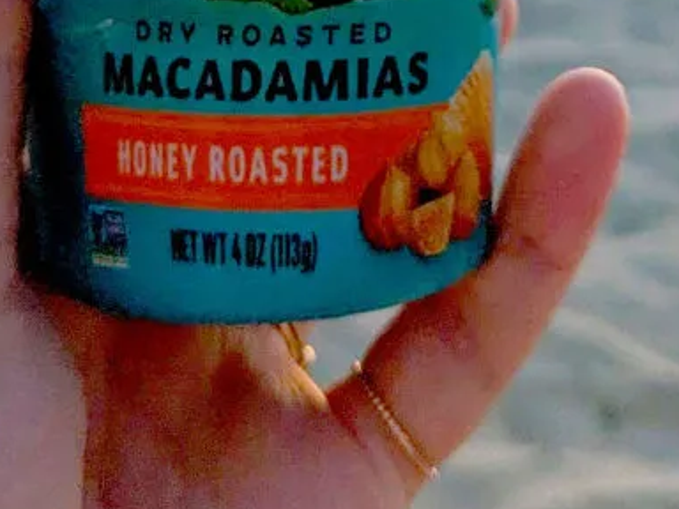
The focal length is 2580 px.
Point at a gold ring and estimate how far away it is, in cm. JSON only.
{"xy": [393, 425], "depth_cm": 35.9}
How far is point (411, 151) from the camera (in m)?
0.320
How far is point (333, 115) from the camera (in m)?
0.312
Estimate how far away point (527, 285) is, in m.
0.363
